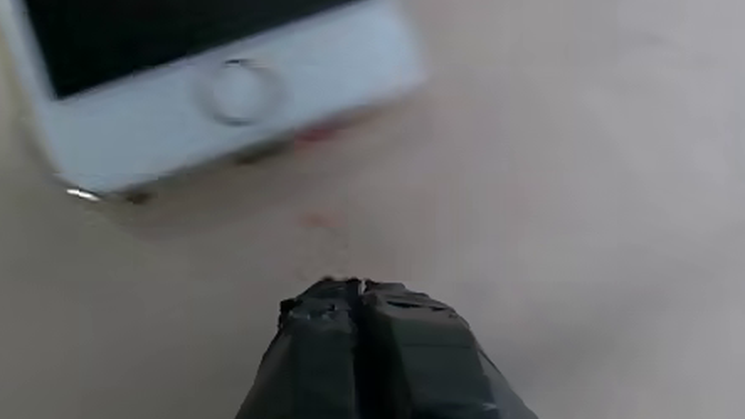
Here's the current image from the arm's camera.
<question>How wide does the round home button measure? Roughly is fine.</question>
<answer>12 mm.</answer>
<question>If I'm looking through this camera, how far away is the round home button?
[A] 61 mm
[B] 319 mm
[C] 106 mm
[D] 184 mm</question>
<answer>C</answer>
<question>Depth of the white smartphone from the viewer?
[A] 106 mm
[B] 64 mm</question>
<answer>A</answer>
